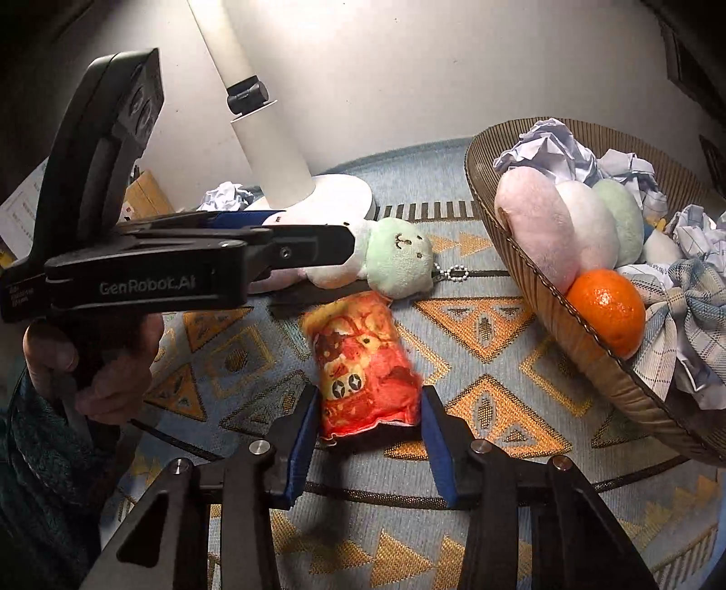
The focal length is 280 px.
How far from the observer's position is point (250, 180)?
30.2 cm

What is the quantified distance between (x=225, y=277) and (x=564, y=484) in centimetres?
11.4

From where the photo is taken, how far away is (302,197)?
0.239 m

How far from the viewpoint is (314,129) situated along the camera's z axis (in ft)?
0.801

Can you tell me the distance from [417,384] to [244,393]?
103mm

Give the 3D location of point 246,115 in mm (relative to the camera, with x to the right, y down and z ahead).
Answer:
(-97, -167, 165)

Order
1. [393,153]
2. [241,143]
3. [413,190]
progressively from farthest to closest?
[393,153] > [413,190] > [241,143]

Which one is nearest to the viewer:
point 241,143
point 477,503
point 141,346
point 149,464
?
point 477,503

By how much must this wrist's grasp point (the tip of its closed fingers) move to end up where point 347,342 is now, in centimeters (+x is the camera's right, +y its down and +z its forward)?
(-1.0, -2.7, -0.3)

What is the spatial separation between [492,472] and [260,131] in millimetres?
260

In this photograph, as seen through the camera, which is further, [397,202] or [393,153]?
[393,153]

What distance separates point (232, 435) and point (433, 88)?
0.323 m

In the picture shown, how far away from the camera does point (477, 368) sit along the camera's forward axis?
130 mm

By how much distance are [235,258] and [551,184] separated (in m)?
0.115

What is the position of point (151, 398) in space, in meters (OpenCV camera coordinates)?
(-0.171, 0.061, 0.169)

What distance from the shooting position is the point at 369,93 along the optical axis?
0.206 meters

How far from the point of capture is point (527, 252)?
0.278 ft

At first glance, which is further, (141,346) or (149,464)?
(149,464)

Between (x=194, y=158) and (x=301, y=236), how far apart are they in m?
0.318

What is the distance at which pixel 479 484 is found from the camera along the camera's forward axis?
0.065 meters

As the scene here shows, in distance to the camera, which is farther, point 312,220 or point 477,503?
point 312,220

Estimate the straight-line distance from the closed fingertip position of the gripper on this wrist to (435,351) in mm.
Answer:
42

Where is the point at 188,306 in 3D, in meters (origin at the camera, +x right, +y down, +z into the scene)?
(-0.050, -0.005, 0.068)

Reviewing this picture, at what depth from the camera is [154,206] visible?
278mm

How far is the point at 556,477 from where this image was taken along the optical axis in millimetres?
59

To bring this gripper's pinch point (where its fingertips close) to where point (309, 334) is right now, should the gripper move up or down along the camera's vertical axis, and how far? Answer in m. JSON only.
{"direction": "up", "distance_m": 0.030}

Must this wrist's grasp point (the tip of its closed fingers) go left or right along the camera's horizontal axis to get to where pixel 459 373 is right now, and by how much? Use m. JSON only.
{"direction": "right", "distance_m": 0.045}
